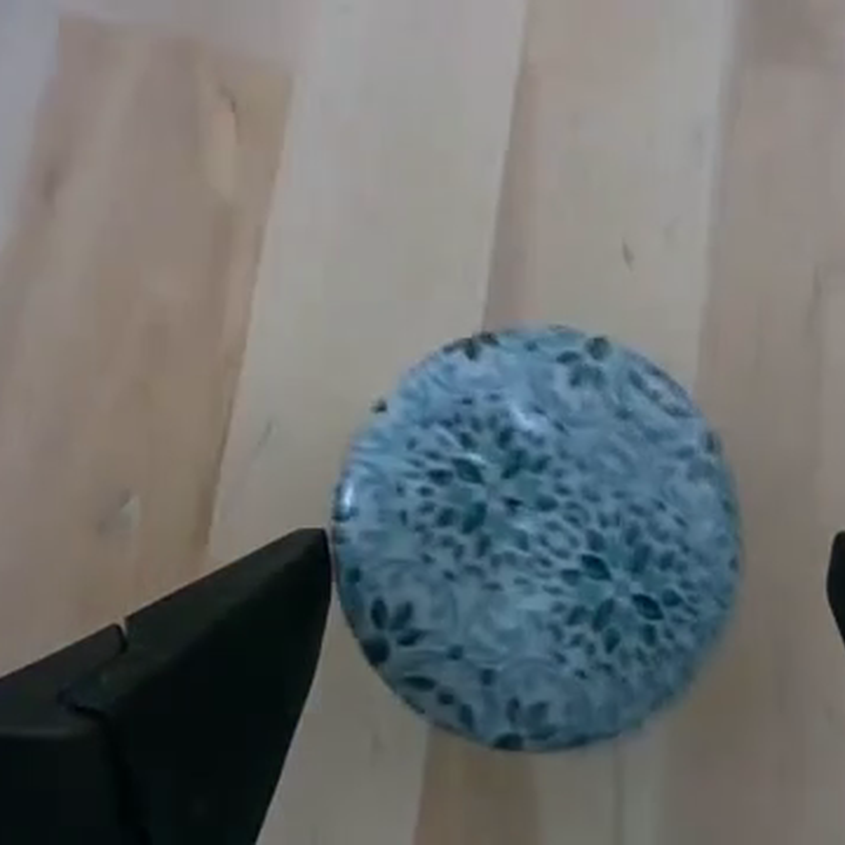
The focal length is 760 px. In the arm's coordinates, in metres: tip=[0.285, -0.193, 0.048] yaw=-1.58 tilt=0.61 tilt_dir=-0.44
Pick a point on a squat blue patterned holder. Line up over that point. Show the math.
Squat blue patterned holder: pixel (533, 538)
Going straight down, the gripper lands at: (586, 561)
Offset right in the picture ≈ -0.010 m
Offset up in the picture ≈ 0.003 m
Picture right, in the arm's axes = (cos(yaw), sin(yaw)) = (cos(-1.58), sin(-1.58)) = (-0.009, -1.000)
Picture up, in the arm's axes = (-sin(yaw), cos(yaw)) = (1.000, -0.009)
Move = offset right × picture right + offset up × picture up = -0.010 × (-0.009, -1.000) + 0.003 × (1.000, -0.009) = (0.003, 0.010) m
Target = tip + move = (0.285, -0.193) + (0.003, 0.010) = (0.288, -0.183) m
Length of the move = √(0.003² + 0.010²) = 0.010 m
Lined up before moving (within 0.02 m)? 0.010 < 0.02, so yes
